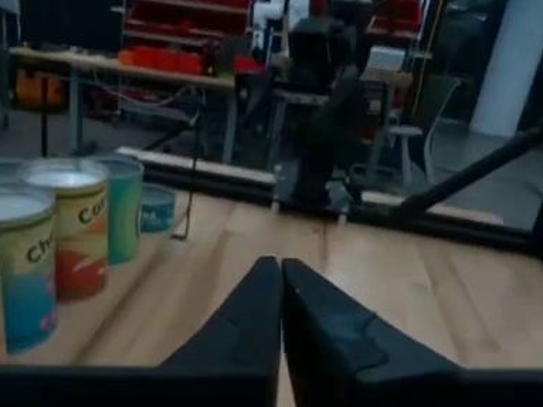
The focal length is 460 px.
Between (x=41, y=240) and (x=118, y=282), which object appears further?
(x=118, y=282)

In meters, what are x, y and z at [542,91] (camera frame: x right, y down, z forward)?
(2.582, -1.071, 4.508)

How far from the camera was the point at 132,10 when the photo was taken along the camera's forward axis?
394.7 centimetres

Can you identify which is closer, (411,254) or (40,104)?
(411,254)

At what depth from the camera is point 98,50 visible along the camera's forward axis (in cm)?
400.7

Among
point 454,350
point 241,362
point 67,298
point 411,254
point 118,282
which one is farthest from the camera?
point 411,254

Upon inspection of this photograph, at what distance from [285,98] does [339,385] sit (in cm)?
49.9

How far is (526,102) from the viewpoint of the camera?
4.50 meters

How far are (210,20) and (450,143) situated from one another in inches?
96.07

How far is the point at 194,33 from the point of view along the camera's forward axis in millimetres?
3822

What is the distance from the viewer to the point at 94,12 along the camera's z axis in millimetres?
3935

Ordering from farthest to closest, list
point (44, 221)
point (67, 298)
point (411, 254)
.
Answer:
point (411, 254), point (67, 298), point (44, 221)

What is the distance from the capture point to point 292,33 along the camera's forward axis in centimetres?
52.7

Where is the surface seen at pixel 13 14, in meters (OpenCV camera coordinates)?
(-2.187, -1.599, 3.748)

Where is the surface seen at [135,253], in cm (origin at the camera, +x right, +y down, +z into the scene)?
(-13.4, 4.9, 44.5)

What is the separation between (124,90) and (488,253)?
3.58 metres

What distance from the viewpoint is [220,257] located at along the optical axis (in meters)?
0.57

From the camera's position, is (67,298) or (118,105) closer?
(67,298)

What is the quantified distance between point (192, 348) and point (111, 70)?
339.3 centimetres

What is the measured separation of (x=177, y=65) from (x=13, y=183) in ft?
9.75

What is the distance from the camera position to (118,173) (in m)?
0.41

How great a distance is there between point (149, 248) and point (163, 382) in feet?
1.48

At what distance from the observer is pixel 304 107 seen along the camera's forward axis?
1.778 feet
